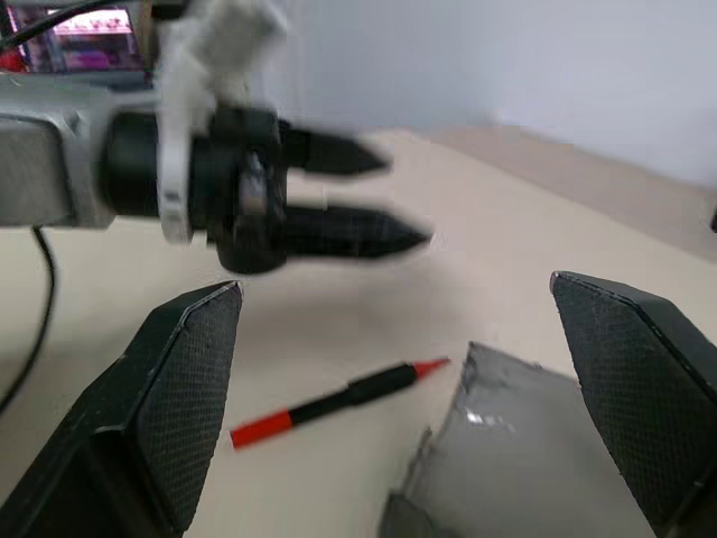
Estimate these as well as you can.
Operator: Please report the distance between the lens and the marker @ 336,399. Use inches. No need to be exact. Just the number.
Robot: 10
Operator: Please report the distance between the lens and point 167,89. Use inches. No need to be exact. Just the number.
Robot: 7
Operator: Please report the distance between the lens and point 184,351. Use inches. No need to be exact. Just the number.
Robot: 3
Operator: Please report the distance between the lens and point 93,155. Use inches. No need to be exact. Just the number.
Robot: 7
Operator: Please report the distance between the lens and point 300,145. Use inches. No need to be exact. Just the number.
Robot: 9
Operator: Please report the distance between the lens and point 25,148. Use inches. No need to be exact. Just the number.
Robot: 7
